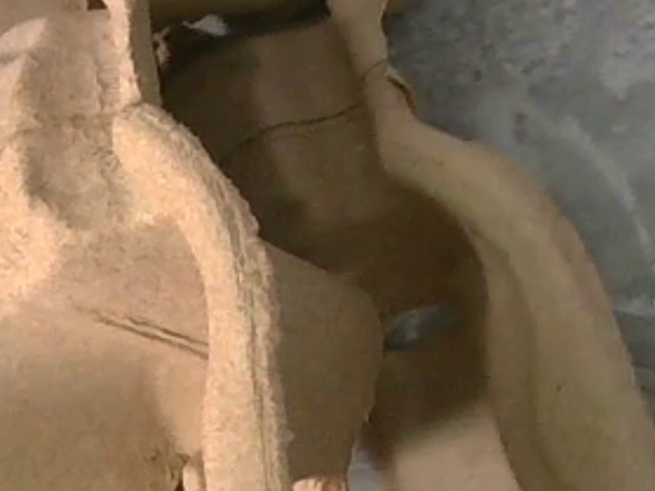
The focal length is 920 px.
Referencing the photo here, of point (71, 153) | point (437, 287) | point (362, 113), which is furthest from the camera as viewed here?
point (437, 287)

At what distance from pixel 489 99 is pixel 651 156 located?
3.1 cm

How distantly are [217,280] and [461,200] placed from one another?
41 millimetres

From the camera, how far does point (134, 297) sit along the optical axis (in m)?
0.138

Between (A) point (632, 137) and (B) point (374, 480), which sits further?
(B) point (374, 480)

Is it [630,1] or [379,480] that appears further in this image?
[379,480]

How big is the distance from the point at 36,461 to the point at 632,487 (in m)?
0.099

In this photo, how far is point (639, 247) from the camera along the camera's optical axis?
15.0cm

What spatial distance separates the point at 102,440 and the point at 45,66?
2.74 inches

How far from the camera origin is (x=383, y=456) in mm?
178

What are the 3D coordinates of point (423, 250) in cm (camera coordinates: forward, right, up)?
(15.2, 1.6, -0.1)

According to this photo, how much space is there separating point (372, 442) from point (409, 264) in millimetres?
45

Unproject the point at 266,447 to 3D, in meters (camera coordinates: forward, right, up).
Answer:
(0.084, -0.006, -0.019)

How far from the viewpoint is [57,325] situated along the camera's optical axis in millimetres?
152

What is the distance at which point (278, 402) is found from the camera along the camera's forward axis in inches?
3.35

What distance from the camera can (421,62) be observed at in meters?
0.176

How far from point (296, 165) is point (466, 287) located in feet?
0.127

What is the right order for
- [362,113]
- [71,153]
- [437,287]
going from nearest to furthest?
[71,153] → [362,113] → [437,287]

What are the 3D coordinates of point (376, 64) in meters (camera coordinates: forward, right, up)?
(0.140, 0.007, 0.027)

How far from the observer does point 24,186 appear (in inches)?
4.76

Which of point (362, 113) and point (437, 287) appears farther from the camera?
point (437, 287)

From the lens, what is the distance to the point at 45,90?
12.1 cm

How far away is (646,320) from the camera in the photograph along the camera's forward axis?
5.87 inches
